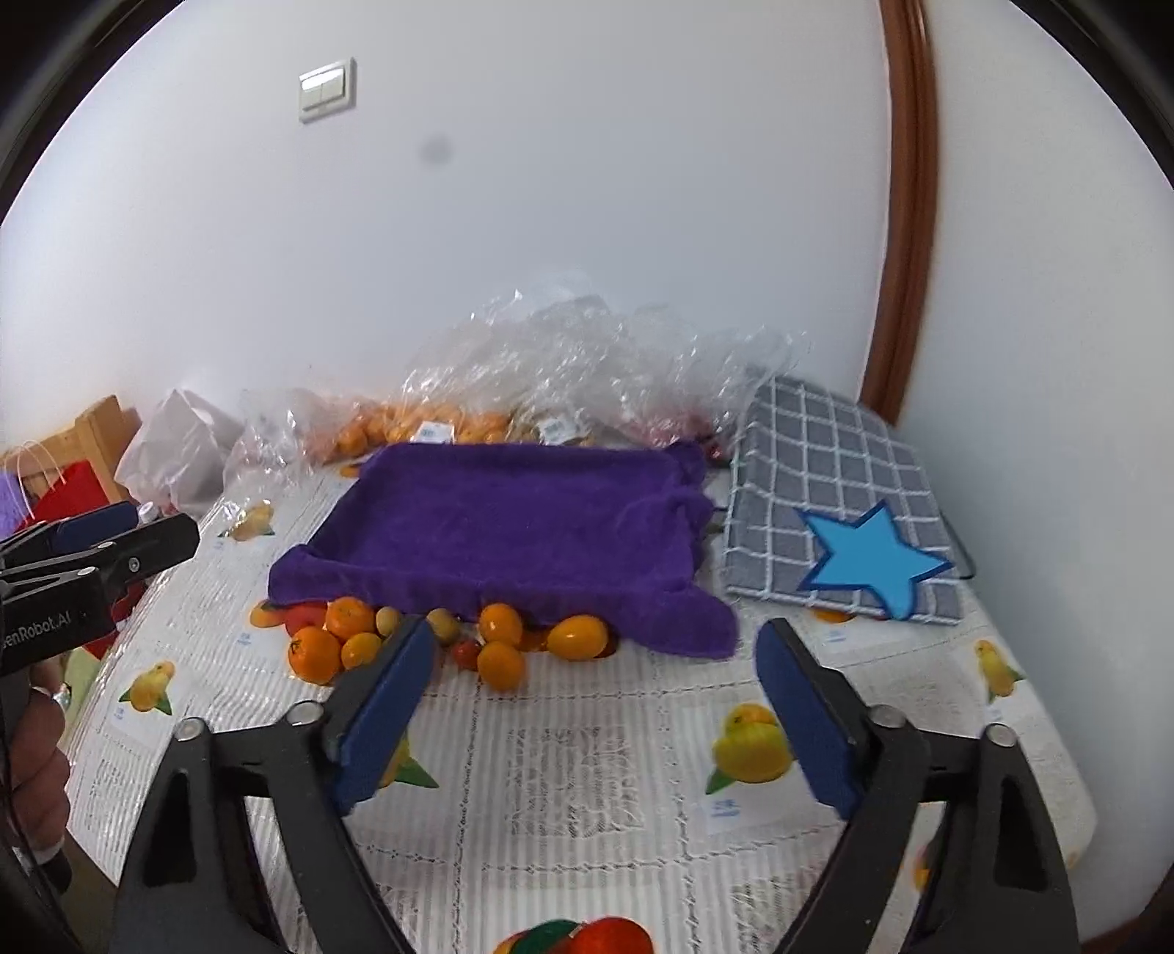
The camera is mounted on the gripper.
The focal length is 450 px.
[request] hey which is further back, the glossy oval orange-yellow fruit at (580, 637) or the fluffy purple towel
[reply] The fluffy purple towel.
